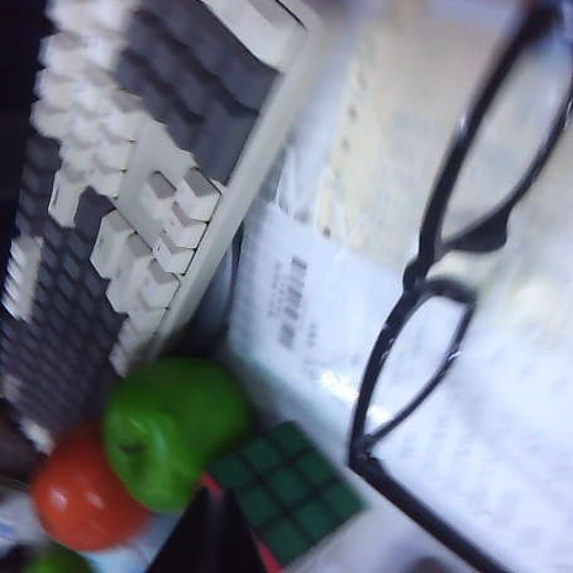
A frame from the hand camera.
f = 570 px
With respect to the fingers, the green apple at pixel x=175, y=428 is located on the left.
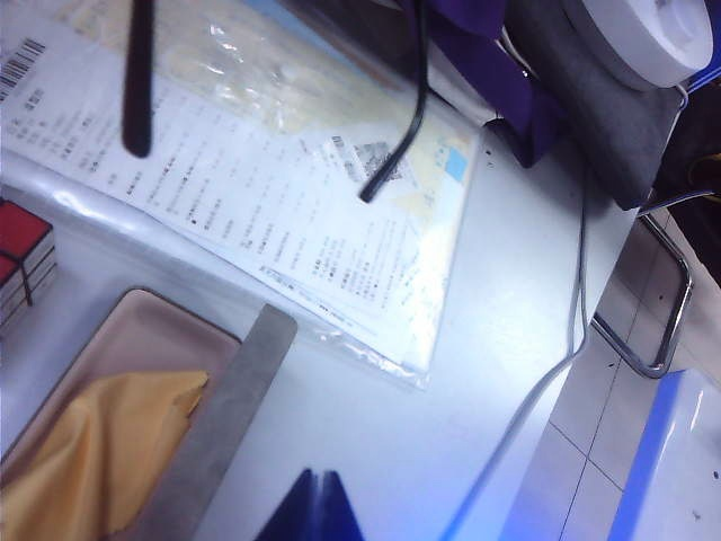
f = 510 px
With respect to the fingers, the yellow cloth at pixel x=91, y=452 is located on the left.
